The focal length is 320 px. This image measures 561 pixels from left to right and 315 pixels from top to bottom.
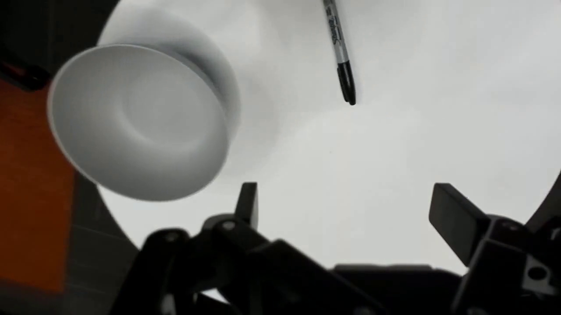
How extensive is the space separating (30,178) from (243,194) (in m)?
1.54

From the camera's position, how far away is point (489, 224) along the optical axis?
123mm

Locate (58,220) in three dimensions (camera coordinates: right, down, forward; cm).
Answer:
(-98.6, 27.1, 141.8)

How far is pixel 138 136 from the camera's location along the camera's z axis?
38.4cm

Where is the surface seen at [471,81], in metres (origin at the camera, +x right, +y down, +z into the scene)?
(0.205, -0.084, 0.349)

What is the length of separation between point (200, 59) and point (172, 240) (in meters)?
0.28

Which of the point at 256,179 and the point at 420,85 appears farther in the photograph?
the point at 256,179

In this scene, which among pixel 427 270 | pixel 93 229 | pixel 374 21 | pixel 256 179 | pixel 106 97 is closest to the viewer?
pixel 427 270

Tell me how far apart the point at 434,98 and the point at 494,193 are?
17.0 cm

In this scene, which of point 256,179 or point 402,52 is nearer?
point 402,52

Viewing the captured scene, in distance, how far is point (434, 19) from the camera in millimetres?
317

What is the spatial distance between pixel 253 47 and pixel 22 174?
140.8cm

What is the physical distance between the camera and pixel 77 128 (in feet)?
1.10

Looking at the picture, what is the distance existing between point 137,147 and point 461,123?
1.255ft

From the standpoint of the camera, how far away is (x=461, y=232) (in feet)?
0.43

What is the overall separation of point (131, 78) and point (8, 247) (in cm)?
168.6

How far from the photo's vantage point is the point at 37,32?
1.03 metres

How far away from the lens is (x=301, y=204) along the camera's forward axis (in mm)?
445

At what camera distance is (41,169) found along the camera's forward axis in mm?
1281

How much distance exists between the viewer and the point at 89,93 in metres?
0.33

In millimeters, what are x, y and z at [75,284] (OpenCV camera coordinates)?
(-1055, 643, 1643)

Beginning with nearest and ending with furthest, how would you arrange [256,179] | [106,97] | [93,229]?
[106,97] → [256,179] → [93,229]

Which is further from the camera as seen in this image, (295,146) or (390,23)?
(295,146)
